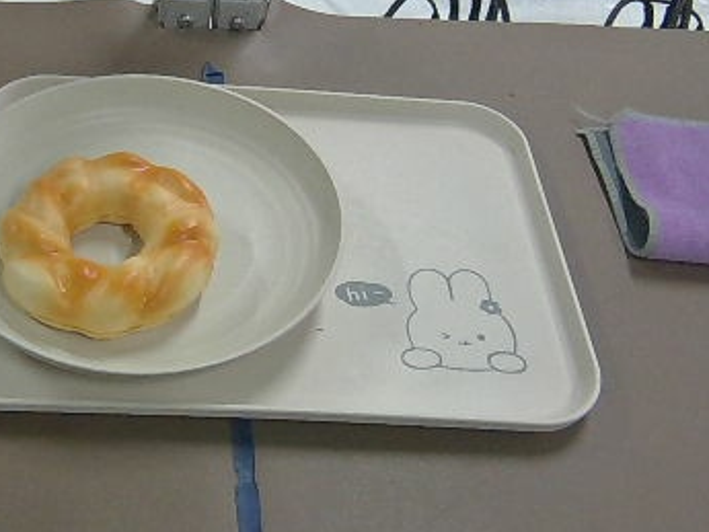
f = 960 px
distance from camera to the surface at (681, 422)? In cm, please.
About 46.4 cm
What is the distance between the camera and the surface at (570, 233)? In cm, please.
About 53.7 cm
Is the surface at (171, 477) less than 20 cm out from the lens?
No
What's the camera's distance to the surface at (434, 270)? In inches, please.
About 19.6 in
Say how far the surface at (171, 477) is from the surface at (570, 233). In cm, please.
About 26.2 cm
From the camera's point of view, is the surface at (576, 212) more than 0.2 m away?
Yes
